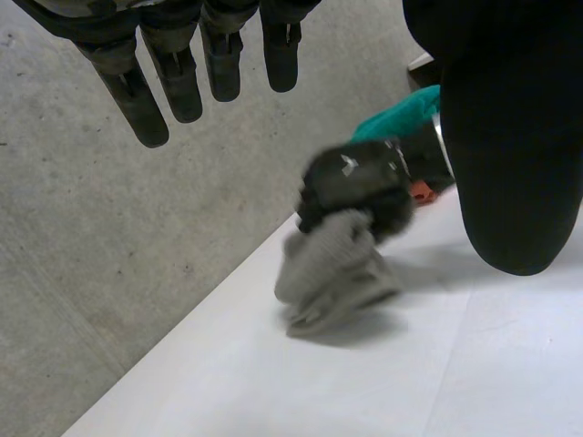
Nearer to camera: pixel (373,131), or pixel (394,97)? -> Pixel (373,131)
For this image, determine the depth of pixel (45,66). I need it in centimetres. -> 61.2 centimeters
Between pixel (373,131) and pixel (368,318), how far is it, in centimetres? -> 33.0 centimeters
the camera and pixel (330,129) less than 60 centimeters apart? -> No
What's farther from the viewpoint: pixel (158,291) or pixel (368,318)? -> Pixel (158,291)
